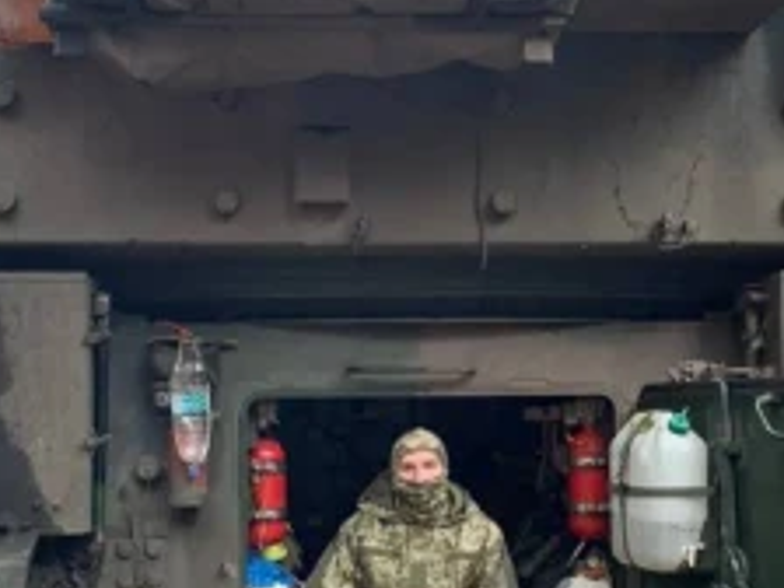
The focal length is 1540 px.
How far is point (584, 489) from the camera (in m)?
4.465
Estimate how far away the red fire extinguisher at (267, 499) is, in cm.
428.1
